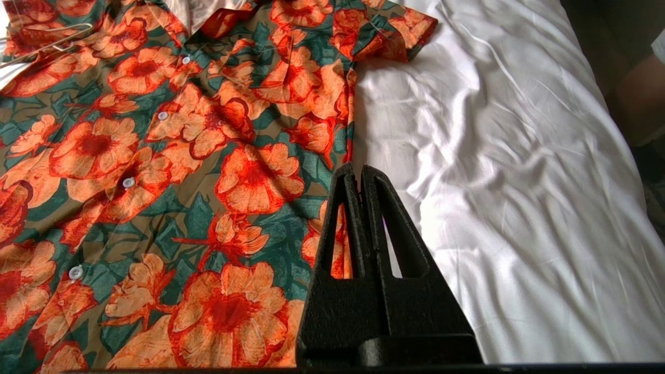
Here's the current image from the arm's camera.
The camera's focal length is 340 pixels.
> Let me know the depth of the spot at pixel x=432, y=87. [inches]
17.2 inches
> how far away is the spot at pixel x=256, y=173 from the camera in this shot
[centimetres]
36.6 centimetres
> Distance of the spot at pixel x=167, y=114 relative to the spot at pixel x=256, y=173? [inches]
6.6 inches
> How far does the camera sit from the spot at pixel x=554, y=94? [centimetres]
42.6 centimetres
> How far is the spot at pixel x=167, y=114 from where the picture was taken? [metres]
0.433 metres
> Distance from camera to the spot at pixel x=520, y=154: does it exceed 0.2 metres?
yes
